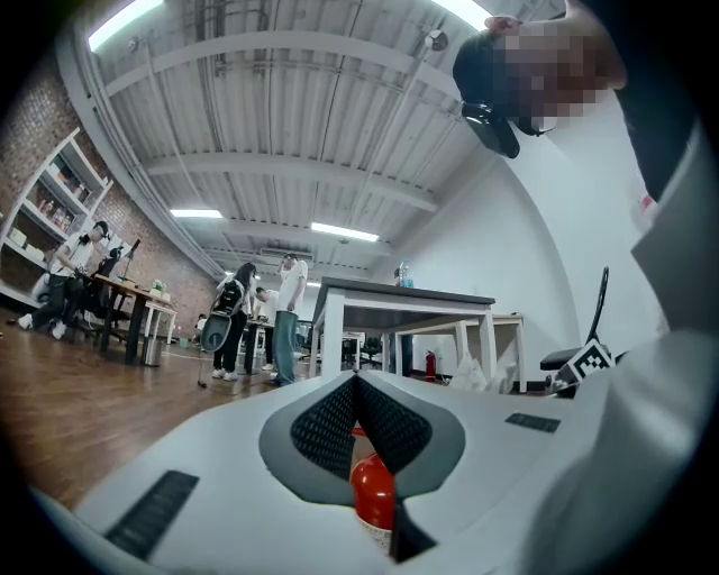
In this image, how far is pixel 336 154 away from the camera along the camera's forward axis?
2121 millimetres

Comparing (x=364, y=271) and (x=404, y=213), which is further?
(x=364, y=271)

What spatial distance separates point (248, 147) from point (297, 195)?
1.195 metres

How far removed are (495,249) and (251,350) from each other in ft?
12.364

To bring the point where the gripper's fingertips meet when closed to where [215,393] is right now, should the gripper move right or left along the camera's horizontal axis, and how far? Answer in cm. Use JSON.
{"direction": "left", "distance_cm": 127.5}

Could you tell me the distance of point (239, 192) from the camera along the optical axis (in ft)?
8.574

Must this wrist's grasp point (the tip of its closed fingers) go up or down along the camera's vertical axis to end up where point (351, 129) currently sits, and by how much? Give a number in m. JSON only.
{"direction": "up", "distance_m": 2.118}

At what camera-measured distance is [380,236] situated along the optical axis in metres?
4.094

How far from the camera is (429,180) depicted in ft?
8.146

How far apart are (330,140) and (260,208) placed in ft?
6.792

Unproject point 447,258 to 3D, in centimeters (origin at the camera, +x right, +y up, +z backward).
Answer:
(144.8, 43.3, -254.9)

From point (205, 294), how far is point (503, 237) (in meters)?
7.703

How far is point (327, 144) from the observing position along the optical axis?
1.969m

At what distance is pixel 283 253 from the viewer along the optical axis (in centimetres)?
435.6

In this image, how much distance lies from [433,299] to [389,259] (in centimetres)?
398.7

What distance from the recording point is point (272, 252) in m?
4.241

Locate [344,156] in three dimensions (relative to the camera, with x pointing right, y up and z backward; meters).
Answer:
(-0.210, 1.926, -2.167)

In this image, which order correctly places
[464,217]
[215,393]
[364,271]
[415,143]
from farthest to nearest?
[364,271], [464,217], [415,143], [215,393]

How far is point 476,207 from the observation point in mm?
2005

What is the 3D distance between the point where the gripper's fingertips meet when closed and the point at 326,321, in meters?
0.390

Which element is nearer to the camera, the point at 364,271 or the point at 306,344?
the point at 306,344

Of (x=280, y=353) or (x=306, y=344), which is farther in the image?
(x=306, y=344)

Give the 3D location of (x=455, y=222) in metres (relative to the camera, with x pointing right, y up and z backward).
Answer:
(1.552, 1.003, -2.405)

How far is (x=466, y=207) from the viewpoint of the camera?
2182mm

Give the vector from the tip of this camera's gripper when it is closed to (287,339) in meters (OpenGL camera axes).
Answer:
(-0.797, -0.548, -1.636)

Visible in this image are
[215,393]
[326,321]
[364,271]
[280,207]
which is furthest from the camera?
[364,271]

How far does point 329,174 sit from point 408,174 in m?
1.276
